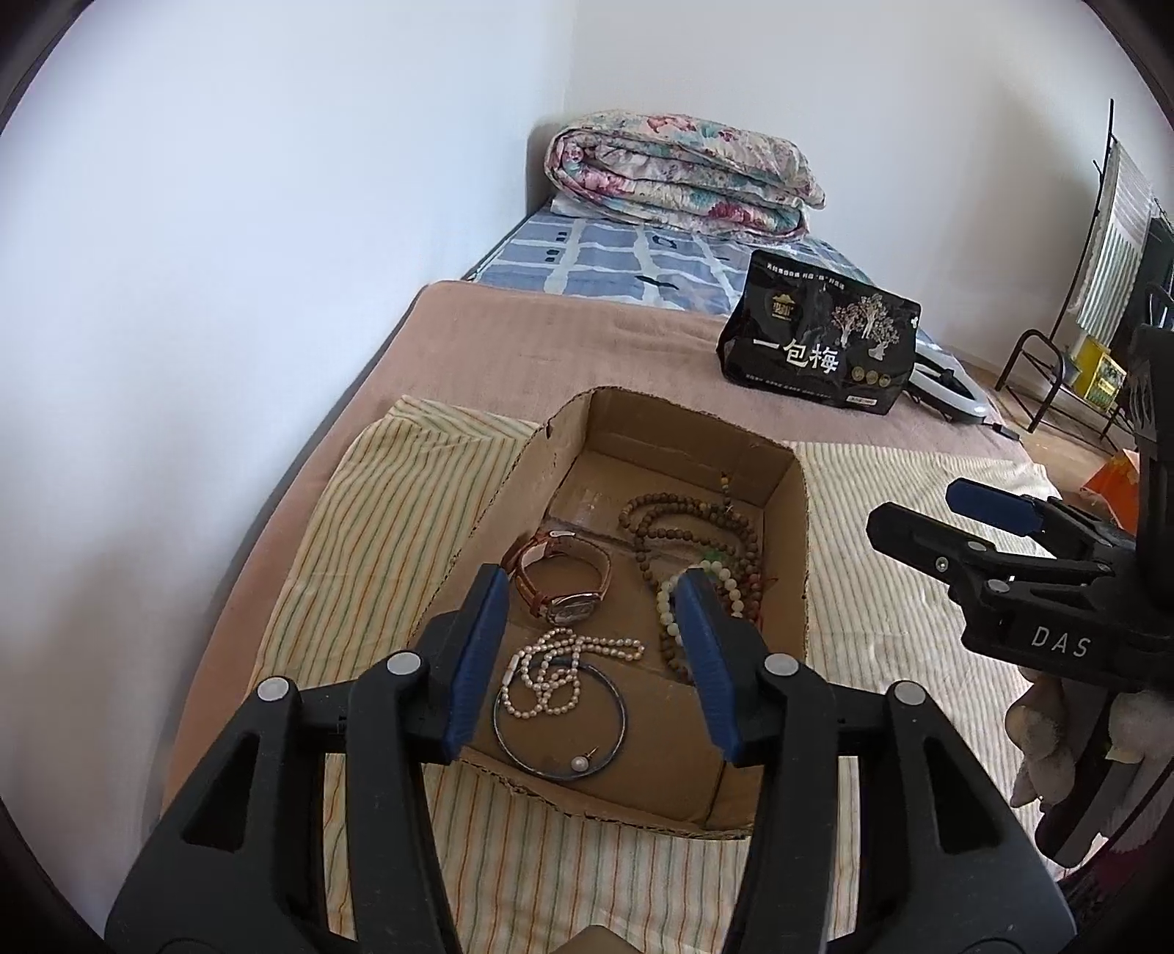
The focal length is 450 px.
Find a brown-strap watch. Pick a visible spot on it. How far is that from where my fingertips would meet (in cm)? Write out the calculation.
Where the fingertips would meet: pixel (588, 581), depth ≈ 13.1 cm
Brown-strap watch: pixel (569, 607), depth ≈ 24.3 cm
Forward = object depth - fingertip depth = 24.3 - 13.1 = 11.2 cm
Right of the fingertips ≈ -1.1 cm
Down from the fingertips ≈ 4.6 cm
Total distance = sqrt(forward^2 + right^2 + down^2) = sqrt(11.2^2 + (-1.1)^2 + 4.6^2) = 12.2 cm
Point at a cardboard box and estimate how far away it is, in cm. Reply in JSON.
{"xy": [613, 445], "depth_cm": 35.4}
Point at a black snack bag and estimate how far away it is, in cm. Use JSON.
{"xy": [813, 332], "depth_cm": 44.1}
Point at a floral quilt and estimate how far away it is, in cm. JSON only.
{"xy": [687, 173], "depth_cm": 96.1}
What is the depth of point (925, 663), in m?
0.24
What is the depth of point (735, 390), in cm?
47.3
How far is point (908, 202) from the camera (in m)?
1.23
